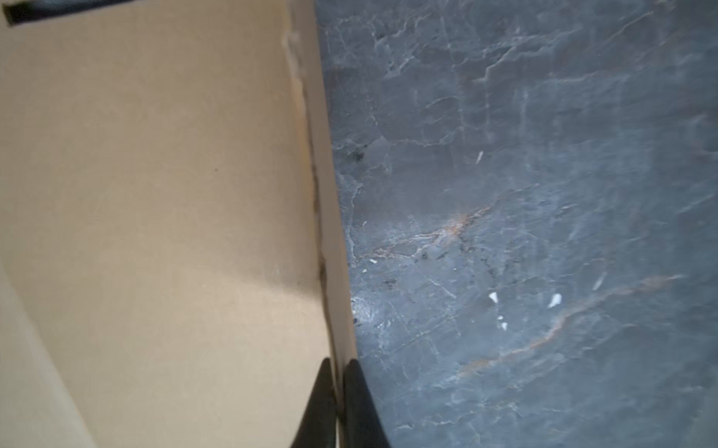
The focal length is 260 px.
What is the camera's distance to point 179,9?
0.328 ft

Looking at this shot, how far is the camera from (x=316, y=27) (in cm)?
11.3

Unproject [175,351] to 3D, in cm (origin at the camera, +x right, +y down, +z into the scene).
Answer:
(-10.0, 6.5, 13.4)

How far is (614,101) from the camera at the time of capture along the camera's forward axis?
154 millimetres

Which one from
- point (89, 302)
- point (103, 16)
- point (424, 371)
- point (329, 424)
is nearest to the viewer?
point (329, 424)

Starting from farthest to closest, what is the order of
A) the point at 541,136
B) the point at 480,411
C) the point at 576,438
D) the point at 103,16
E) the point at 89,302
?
the point at 576,438
the point at 480,411
the point at 541,136
the point at 89,302
the point at 103,16

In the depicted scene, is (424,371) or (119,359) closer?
(119,359)

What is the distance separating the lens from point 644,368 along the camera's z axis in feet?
0.731

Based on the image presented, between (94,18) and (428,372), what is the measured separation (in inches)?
9.58

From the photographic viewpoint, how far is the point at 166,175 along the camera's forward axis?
0.368 feet

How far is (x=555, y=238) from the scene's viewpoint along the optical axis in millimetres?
171

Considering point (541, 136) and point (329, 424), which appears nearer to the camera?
point (329, 424)

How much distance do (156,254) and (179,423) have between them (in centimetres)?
10.1

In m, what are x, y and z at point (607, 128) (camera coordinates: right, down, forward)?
(0.141, -0.051, 0.158)

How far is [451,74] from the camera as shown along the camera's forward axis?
0.430 ft

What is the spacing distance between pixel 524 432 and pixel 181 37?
32.7cm

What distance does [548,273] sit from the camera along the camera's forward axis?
0.178 metres

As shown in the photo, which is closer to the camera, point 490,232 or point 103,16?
point 103,16

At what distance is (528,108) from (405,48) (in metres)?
0.074

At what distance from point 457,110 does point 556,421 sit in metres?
0.245

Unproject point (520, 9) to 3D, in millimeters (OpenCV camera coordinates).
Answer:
(77, -97, 130)

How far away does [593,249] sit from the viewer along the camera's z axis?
0.588 ft

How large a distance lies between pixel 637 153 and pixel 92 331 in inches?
12.51
